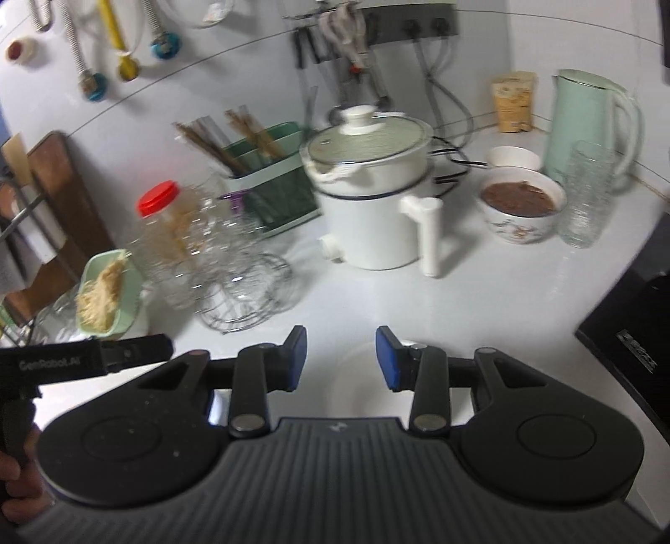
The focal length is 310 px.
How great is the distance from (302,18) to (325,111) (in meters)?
0.197

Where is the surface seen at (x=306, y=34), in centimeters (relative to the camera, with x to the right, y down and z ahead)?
(-5.6, -39.2, 43.8)

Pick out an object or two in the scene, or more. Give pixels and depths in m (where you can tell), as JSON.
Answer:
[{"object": "faint white dish", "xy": [347, 385], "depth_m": 0.306}, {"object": "black stove", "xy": [627, 335]}]

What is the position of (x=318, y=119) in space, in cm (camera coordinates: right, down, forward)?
(-3.9, -27.1, 56.1)

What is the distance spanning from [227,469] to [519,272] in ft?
1.464

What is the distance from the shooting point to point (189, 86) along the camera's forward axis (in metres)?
0.460

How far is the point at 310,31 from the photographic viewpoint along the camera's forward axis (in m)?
0.437

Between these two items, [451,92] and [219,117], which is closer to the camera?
[219,117]

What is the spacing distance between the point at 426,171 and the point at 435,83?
0.421 m

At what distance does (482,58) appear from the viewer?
25.05 inches

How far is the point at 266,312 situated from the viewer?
1.448ft

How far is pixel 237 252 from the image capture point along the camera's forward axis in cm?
38.7

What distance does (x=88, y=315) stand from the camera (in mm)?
377

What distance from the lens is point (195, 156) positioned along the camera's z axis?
0.535m

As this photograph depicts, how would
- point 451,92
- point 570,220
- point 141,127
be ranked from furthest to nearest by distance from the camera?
point 451,92 > point 141,127 > point 570,220

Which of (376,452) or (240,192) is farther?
(240,192)

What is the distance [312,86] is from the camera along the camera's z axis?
53.3 centimetres

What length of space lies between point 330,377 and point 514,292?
0.868ft
